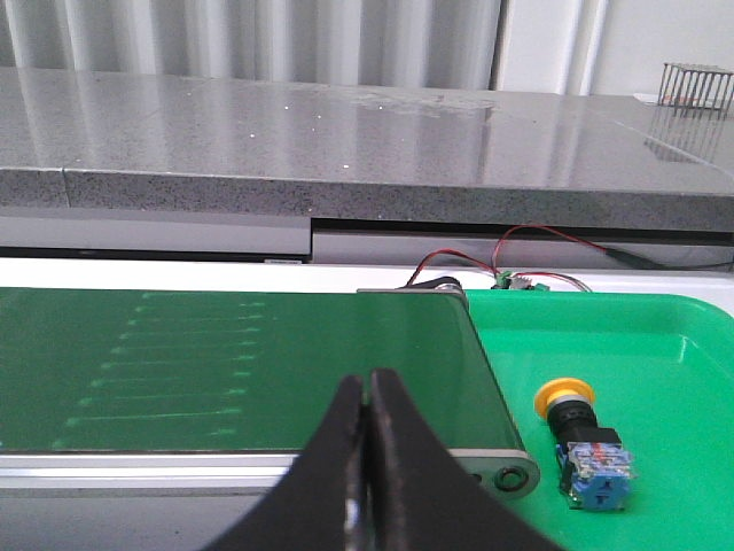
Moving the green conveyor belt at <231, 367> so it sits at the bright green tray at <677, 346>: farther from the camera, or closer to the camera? Farther
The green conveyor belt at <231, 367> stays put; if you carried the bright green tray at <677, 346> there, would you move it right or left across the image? Left
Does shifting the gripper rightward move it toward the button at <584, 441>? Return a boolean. True
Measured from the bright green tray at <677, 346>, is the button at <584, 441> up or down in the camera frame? Down
